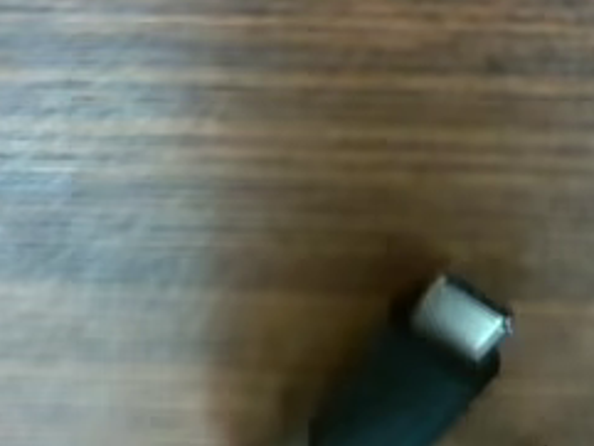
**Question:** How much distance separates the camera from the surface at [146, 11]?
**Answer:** 2.5 in

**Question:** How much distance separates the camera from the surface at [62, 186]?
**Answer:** 2.9 in

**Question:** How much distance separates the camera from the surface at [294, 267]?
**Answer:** 3.1 in

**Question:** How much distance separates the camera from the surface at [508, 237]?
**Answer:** 2.9 in

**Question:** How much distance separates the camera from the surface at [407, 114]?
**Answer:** 2.6 in

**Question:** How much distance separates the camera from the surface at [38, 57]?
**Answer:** 2.6 in

